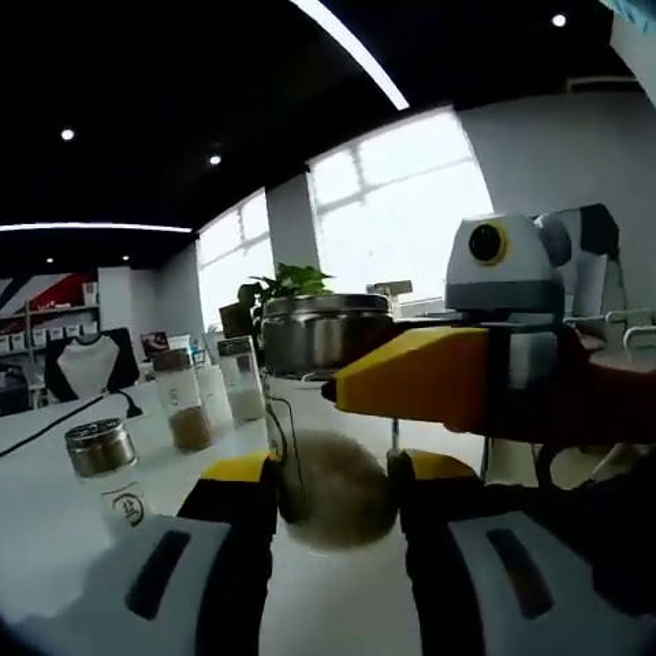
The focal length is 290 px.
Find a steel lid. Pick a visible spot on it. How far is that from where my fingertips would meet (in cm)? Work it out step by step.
Where the fingertips would meet: at (334, 437), depth ≈ 12.4 cm
Steel lid: at (332, 304), depth ≈ 8.5 cm
Ahead = object depth - fingertip depth = 8.5 - 12.4 = -3.9 cm
Right of the fingertips ≈ 0.0 cm
Down from the fingertips ≈ -5.7 cm
Distance = √(ahead² + right² + down²) = √((-3.9)² + 0.0² + (-5.7)²) = 6.9 cm
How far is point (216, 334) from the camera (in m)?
1.842
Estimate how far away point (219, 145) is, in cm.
244.3
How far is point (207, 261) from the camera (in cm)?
393.5
